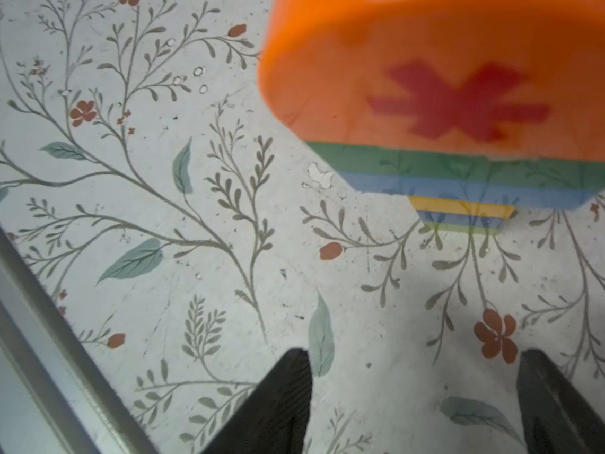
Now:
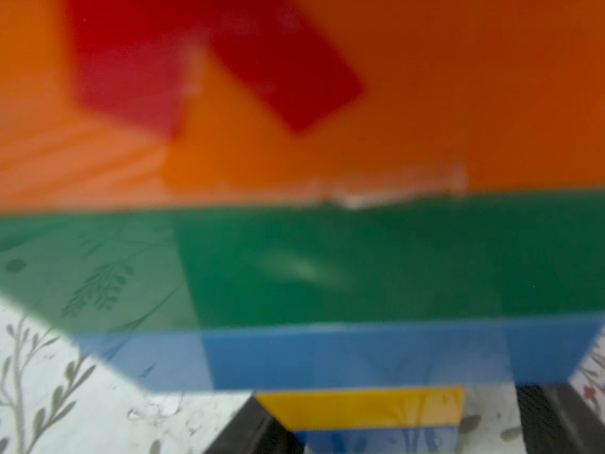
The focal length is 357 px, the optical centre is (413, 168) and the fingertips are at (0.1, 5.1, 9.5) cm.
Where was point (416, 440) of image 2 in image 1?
[475, 220]
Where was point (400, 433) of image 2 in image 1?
[467, 216]
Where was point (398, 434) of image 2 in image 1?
[466, 217]
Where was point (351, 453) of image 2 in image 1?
[436, 221]
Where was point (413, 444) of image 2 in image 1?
[473, 222]
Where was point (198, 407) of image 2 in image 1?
[342, 185]
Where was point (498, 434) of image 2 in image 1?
[527, 222]
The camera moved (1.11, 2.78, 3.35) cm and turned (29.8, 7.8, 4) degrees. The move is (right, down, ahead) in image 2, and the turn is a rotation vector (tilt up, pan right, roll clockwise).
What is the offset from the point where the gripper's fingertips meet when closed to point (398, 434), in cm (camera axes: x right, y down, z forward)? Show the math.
In image 1: (466, 217)
Lens distortion: small
With the camera's turn undone = (466, 217) rotated by (-29.8, -7.8, -4) degrees = (434, 437)
Shift in x = 434 - 398 = 36 px
Pixels from centre = 434 - 413 = 21 px
Depth = (focal length · move right - pixels from centre · move ahead) / shift = (357 · 1.11 - 21 · 3.35) / 36 = (396.27 - 70.35) / 36 = 325.92 / 36 = 9.1 cm
Right of the camera ≈ -0.4 cm
Down from the camera ≈ 6.3 cm
Offset = (right, down, depth) - fingertips = (-0.4, 6.3, 9.1) - (0.1, 5.1, 9.5) = (-0.5, 1.2, -0.4) cm
Between the fingers? yes
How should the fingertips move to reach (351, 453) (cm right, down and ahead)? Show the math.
In image 1: (436, 221)
Lens distortion: small
With the camera's turn undone = (436, 221) rotated by (-29.8, -7.8, -4) degrees = (398, 449)
Shift in x = 398 - 351 = 47 px
Pixels from centre = 398 - 413 = -15 px
Depth = (focal length · move right - pixels from centre · move ahead) / shift = (357 · 1.11 - (-15) · 3.35) / 47 = (396.27 - (-50.25)) / 47 = 446.52 / 47 = 9.5 cm
Right of the camera ≈ -1.7 cm
Down from the camera ≈ 7.1 cm
Offset = (right, down, depth) - fingertips = (-1.7, 7.1, 9.5) - (0.1, 5.1, 9.5) = (-1.8, 2.0, 0.0) cm
Between the fingers? no
